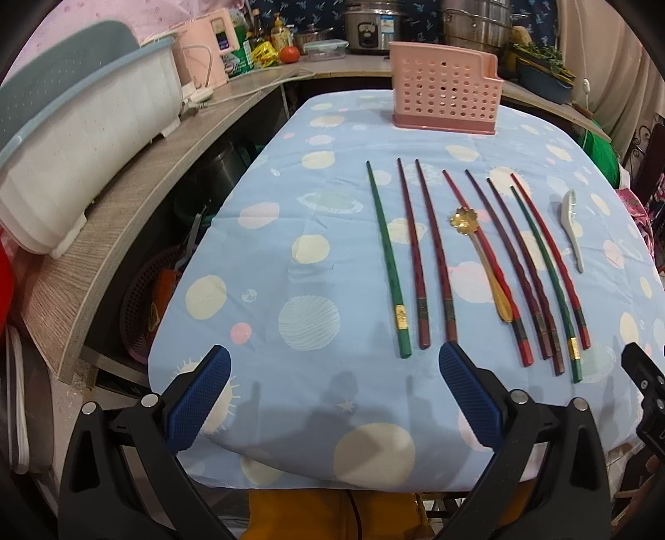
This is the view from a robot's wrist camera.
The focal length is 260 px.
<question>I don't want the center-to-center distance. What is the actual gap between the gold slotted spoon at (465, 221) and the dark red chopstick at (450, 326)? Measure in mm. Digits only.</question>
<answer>13</answer>
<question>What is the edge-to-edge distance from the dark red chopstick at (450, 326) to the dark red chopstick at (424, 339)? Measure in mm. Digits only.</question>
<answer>13</answer>
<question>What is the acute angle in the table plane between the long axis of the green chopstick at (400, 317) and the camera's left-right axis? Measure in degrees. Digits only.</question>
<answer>86</answer>
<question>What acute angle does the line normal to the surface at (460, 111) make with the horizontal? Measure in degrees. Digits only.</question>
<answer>2</answer>
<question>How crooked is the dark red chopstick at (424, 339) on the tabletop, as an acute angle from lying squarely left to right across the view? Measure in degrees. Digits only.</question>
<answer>86</answer>
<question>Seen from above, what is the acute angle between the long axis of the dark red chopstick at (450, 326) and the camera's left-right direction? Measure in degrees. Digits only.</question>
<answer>85</answer>
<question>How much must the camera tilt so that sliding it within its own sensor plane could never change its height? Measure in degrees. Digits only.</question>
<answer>35</answer>
